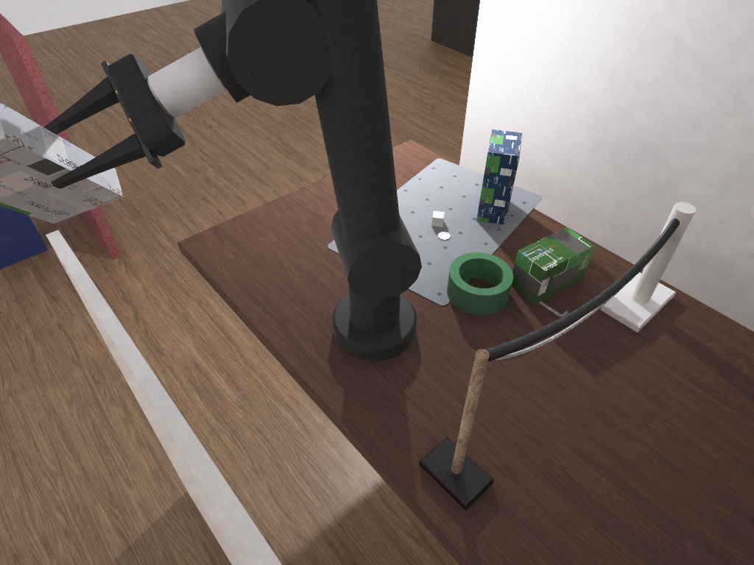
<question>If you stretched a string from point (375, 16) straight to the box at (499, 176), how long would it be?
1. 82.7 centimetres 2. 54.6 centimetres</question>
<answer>2</answer>
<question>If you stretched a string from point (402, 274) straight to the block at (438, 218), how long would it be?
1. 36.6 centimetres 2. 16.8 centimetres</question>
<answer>1</answer>
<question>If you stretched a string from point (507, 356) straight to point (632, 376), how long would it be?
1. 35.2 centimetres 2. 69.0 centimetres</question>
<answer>1</answer>
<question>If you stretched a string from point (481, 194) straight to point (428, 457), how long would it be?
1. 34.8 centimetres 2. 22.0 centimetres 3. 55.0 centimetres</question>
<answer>3</answer>
